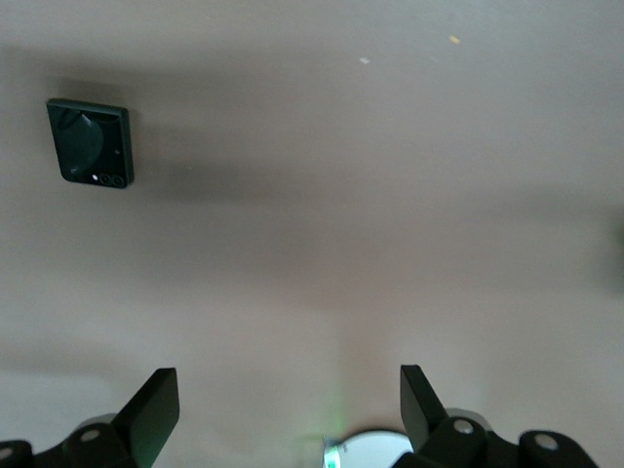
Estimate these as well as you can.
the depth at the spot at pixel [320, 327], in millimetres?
The distance between the lens and the spot at pixel [320, 327] is 501 mm.

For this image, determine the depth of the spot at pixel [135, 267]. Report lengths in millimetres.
The camera is separated from the spot at pixel [135, 267] by 466 mm.

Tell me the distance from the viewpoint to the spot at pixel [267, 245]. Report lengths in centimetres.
The spot at pixel [267, 245] has a depth from the camera of 44 cm.

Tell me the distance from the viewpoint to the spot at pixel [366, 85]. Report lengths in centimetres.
Relative to the camera, the spot at pixel [366, 85] sits at a depth of 35 cm.

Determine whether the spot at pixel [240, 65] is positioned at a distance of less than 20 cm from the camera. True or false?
false

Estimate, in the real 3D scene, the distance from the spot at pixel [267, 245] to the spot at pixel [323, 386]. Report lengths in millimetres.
The spot at pixel [267, 245] and the spot at pixel [323, 386] sit about 252 mm from each other.

